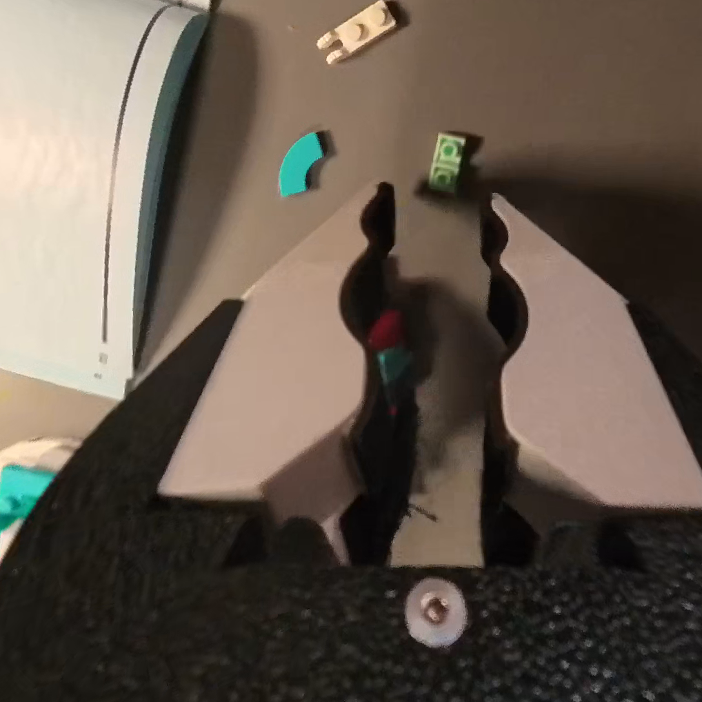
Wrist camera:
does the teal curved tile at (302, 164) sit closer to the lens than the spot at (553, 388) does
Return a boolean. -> False
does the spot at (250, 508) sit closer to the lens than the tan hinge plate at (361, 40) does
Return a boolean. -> True
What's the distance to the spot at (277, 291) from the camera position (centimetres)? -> Close to 9.9 cm.
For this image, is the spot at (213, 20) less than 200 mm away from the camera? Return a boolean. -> True
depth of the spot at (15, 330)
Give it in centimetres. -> It's about 18.4 cm away.
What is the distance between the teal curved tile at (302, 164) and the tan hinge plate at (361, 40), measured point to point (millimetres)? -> Roughly 40 mm.
